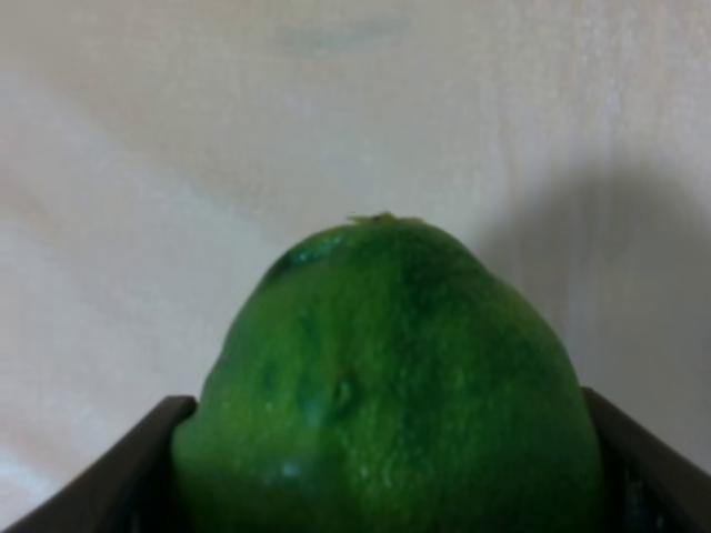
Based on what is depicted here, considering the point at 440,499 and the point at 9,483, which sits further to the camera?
the point at 9,483

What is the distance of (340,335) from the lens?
0.271 ft

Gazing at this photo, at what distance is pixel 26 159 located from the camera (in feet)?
0.574

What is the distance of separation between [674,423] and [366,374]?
0.121 meters

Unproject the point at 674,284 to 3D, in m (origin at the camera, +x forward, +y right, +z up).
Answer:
(0.159, 0.074, -0.004)

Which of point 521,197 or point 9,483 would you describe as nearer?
point 521,197

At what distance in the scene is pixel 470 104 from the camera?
154 millimetres

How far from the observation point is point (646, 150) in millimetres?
151

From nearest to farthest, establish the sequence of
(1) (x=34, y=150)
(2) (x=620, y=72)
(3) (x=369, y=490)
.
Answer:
(3) (x=369, y=490)
(2) (x=620, y=72)
(1) (x=34, y=150)

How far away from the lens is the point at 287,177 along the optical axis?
6.52 inches

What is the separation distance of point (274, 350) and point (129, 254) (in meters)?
0.106

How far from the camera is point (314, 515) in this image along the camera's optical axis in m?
0.078

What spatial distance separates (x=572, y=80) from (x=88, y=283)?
0.132 m

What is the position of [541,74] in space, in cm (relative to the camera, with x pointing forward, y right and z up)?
(14.9, 4.0, 4.2)

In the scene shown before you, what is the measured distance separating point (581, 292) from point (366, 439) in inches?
3.97

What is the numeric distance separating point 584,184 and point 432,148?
3.6 cm

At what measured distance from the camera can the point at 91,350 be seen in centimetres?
19.0

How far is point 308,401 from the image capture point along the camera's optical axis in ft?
0.263

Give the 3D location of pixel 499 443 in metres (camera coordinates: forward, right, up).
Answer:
(0.080, 0.017, -0.021)

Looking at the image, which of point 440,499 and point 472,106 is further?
point 472,106

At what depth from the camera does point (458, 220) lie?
0.162 metres

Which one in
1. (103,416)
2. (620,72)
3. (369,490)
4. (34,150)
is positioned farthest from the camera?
(103,416)
